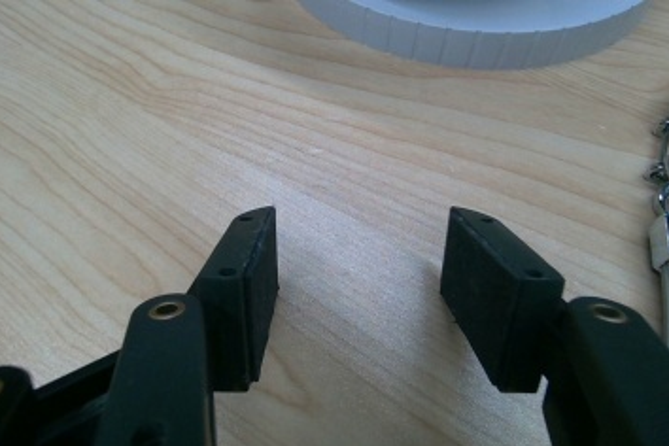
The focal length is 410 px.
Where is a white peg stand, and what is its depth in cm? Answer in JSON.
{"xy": [458, 33], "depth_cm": 14.1}
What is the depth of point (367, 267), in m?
0.11
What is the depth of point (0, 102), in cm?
14.6
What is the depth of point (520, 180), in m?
0.13
